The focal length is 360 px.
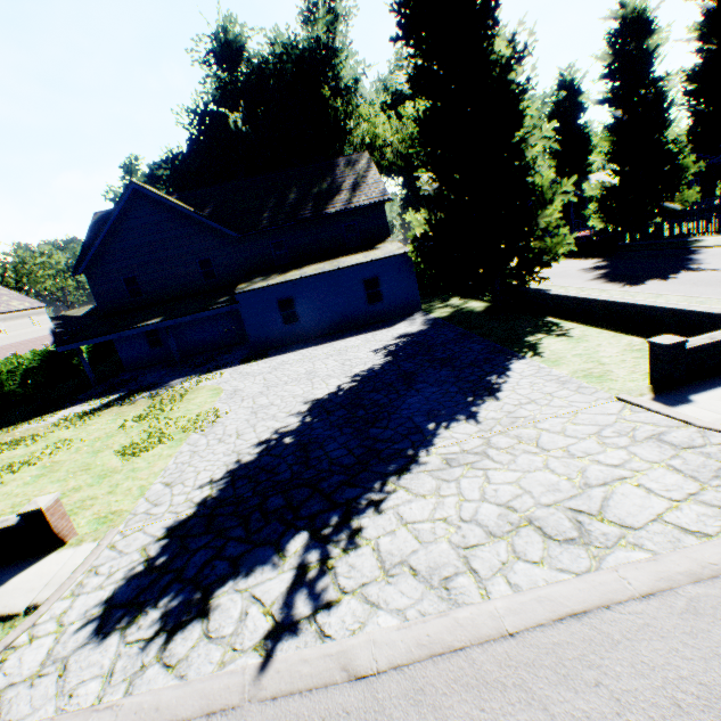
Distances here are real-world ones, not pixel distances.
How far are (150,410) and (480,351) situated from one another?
12.3 metres

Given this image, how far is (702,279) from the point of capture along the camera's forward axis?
13986 millimetres

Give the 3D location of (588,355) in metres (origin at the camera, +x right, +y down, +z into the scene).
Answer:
(5.97, -0.12, 9.56)

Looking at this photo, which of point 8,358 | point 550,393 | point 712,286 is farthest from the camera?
point 8,358

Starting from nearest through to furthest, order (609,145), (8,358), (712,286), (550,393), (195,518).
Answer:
(195,518) < (550,393) < (712,286) < (609,145) < (8,358)

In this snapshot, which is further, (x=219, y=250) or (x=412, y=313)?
(x=219, y=250)

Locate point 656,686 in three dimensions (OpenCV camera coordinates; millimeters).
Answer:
(2374, 2612, 2921)

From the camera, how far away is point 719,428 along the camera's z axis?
5546 millimetres

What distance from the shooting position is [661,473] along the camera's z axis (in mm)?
5031

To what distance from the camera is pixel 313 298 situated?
20.8 meters

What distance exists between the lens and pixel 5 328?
40665 millimetres

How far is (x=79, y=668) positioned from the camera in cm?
424

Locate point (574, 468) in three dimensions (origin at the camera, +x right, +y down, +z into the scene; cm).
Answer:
(322, 163, 548)

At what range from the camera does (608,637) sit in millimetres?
3319

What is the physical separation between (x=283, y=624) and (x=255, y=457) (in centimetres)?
457

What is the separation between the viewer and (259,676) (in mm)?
3694

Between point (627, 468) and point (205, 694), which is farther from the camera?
point (627, 468)

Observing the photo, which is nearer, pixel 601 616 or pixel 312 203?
pixel 601 616

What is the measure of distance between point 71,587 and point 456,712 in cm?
580

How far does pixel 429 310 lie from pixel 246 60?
30476 mm

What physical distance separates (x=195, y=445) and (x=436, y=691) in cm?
840

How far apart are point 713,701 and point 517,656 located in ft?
4.50

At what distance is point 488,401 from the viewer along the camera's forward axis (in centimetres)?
839
